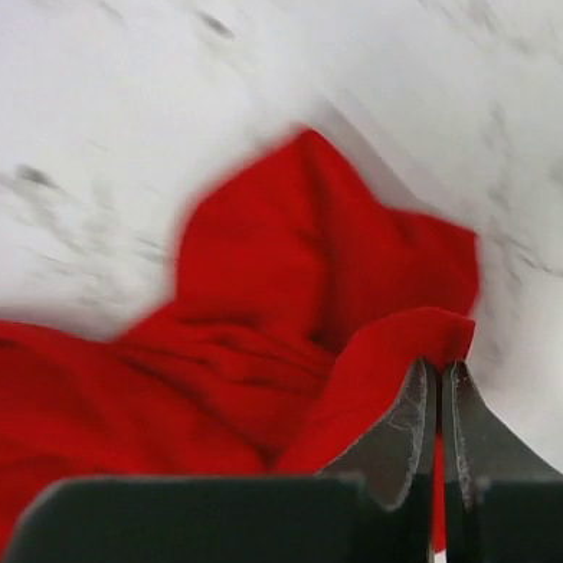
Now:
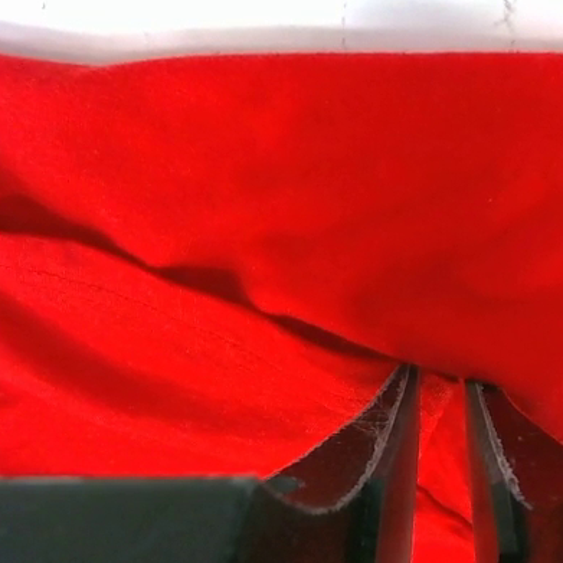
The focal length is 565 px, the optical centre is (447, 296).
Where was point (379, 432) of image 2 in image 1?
on the gripper
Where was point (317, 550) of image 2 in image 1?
on the gripper
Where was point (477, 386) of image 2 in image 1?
on the gripper
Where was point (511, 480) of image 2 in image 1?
on the gripper
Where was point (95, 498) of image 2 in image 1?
on the gripper
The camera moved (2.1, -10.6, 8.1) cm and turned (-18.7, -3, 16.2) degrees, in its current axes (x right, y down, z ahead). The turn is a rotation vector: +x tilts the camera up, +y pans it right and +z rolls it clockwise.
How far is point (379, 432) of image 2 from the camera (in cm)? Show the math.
In image 1: it moves with the camera, so can't triangulate
Depth by eye ~ 9.6 cm
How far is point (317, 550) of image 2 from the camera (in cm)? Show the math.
In image 1: it moves with the camera, so can't triangulate
Depth by eye ~ 4.7 cm
